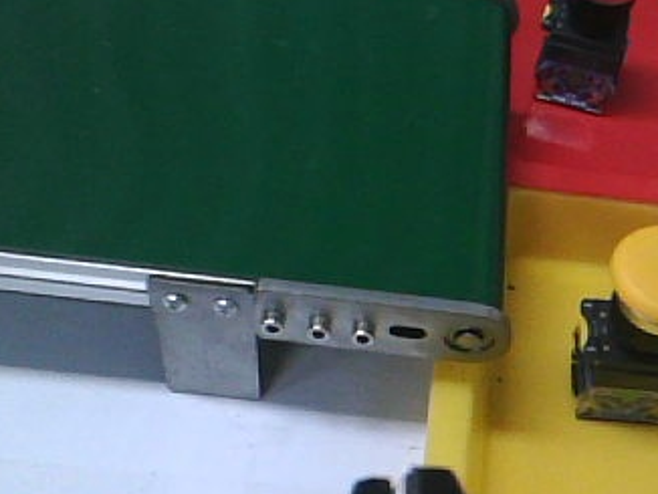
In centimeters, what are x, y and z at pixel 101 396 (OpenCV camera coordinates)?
(-8.1, 5.4, 36.1)

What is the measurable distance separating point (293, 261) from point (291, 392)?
70 millimetres

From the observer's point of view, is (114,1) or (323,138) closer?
(323,138)

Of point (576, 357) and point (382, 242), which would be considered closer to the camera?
point (382, 242)

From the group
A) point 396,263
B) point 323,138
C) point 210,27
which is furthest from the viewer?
point 210,27

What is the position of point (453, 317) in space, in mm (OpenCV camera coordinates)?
(38, 22, 303)

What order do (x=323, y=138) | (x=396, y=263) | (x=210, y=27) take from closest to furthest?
(x=396, y=263) < (x=323, y=138) < (x=210, y=27)

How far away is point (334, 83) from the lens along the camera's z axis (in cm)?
36.1

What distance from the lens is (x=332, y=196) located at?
1.081 ft

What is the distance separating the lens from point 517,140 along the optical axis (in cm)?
44.0

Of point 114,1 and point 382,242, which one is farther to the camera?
point 114,1

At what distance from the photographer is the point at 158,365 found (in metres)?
0.369

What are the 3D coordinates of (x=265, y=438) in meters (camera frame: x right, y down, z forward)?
(-0.022, 0.068, 0.352)

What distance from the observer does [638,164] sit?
43.2 cm

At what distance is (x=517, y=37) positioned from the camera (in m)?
0.482

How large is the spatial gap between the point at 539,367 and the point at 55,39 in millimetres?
214

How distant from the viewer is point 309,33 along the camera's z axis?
0.377 meters

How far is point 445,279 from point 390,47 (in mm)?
107

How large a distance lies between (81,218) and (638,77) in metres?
0.277

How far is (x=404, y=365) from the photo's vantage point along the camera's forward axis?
0.371 metres

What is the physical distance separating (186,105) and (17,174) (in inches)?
2.40

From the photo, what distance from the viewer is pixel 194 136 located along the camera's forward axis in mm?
344

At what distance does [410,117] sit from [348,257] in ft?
0.216
